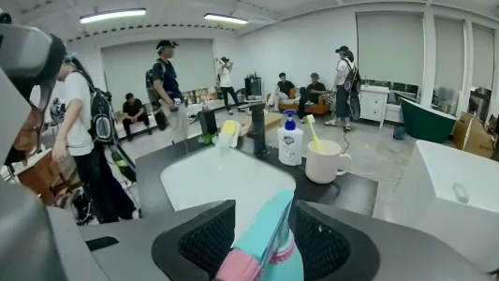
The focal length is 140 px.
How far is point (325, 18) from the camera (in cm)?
276.9
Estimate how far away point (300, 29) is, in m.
3.233
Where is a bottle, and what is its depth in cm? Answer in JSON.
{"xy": [288, 135], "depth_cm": 37.9}
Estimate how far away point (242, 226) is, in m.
0.254
